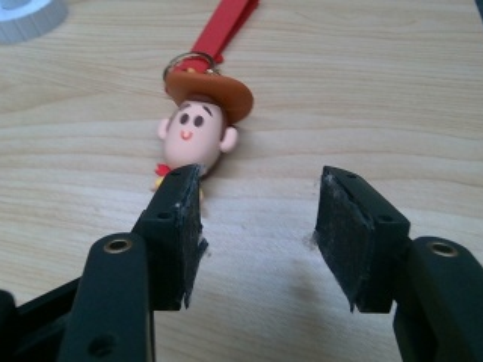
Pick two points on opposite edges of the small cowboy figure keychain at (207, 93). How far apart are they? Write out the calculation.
Physical span ≈ 3.9 cm
Edge pixels: (168, 92), (251, 96)
Span in the image = √((251 - 168)² + (96 - 92)²) = 83 px
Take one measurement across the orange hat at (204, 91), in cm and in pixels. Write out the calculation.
Physical span ≈ 4.0 cm
Edge pixels: (166, 76), (250, 109)
Span in the image = √((250 - 166)² + (109 - 76)²) = 90 px
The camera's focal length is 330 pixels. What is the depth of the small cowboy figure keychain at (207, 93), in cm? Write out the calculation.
Depth = focal length · physical span / span in the image = 330 · 3.9 / 83 = 15.5 cm
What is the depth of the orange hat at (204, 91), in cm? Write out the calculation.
Depth = focal length · physical span / span in the image = 330 · 4.0 / 90 = 14.7 cm
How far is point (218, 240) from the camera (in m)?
0.132
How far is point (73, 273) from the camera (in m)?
0.127
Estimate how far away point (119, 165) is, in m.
0.156
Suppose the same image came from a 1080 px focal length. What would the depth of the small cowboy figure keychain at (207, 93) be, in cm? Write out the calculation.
Depth = focal length · physical span / span in the image = 1080 · 3.9 / 83 = 50.7 cm
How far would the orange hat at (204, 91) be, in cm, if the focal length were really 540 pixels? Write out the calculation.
Depth = focal length · physical span / span in the image = 540 · 4.0 / 90 = 24.0 cm
